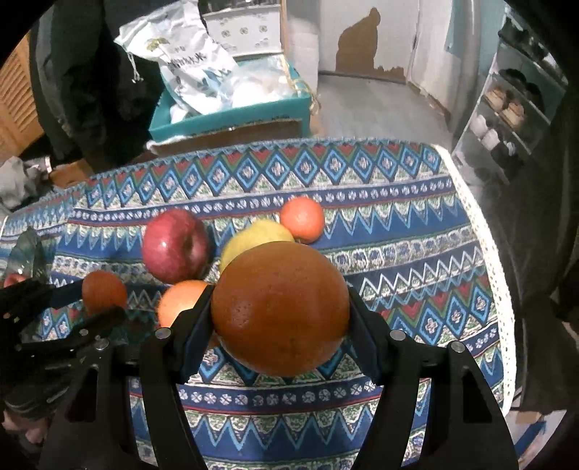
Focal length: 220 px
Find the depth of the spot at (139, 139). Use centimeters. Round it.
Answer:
~66 cm
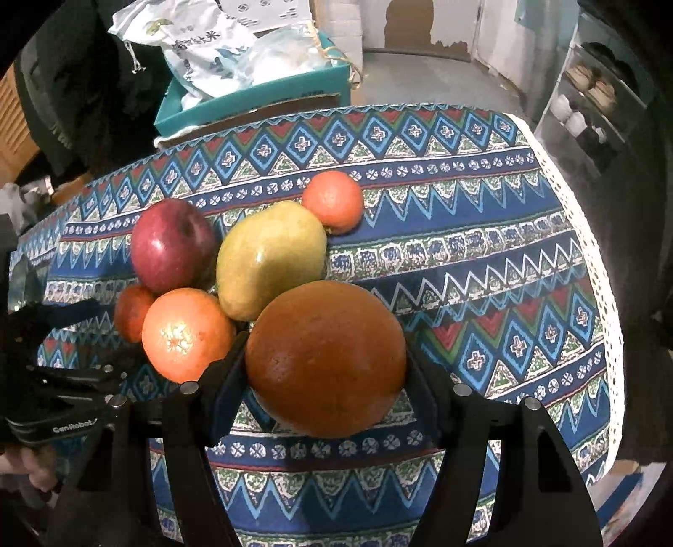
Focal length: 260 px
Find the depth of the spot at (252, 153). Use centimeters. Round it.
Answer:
~22 cm
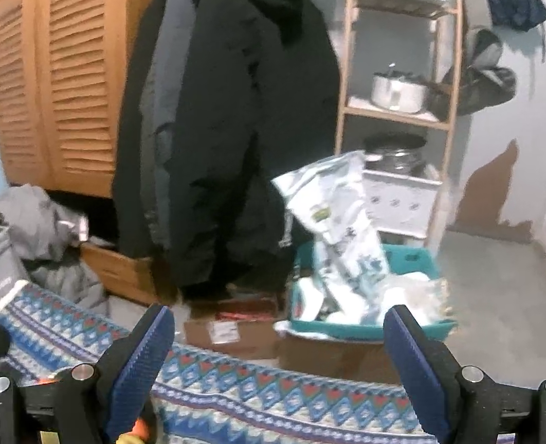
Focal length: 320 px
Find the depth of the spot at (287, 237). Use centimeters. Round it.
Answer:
~63 cm
